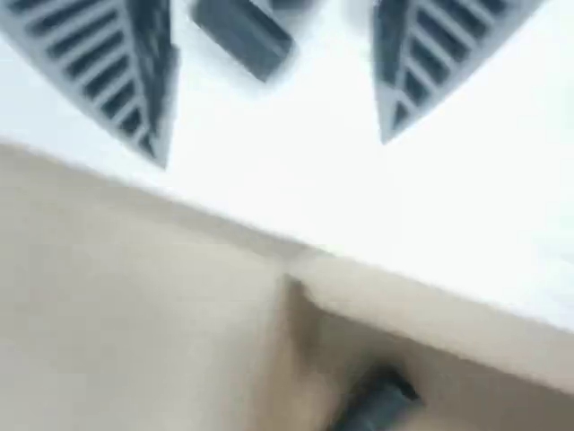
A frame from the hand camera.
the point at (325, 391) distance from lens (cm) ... 27.1
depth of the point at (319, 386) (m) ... 0.272
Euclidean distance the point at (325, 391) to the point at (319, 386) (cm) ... 0.4
